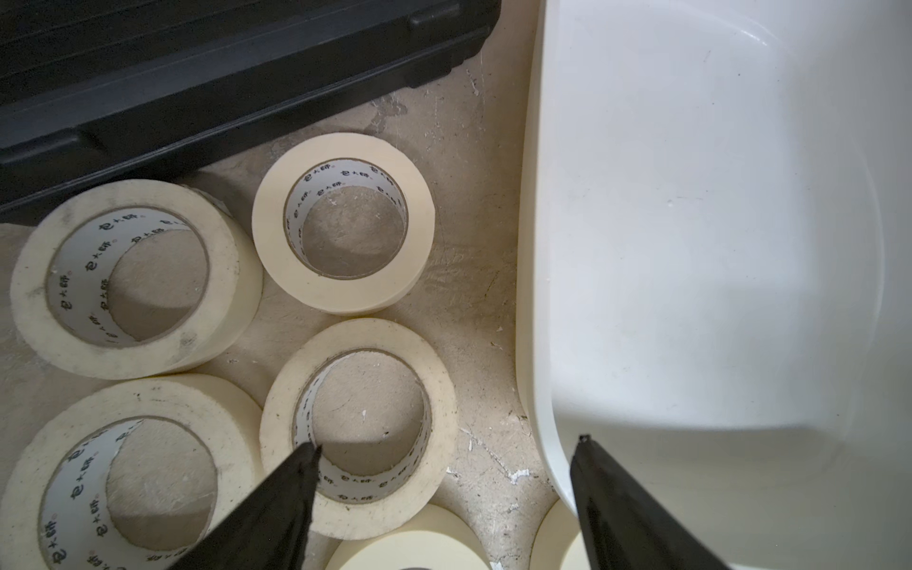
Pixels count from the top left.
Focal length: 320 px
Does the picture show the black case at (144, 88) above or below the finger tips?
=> Above.
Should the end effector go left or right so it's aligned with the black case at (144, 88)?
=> Left.
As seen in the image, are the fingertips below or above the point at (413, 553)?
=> Above.
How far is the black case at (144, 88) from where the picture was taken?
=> About 0.169 m.
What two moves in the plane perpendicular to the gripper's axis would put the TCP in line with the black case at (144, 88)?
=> 0.164 m to the left, 0.097 m up.
